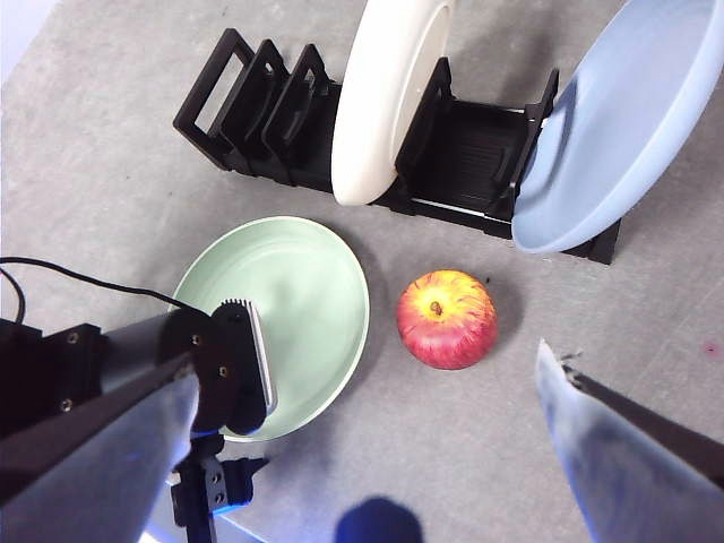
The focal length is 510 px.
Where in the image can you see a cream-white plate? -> (x=390, y=97)
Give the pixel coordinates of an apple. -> (x=445, y=319)
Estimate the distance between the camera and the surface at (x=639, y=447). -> 9 cm
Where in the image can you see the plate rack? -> (x=464, y=147)
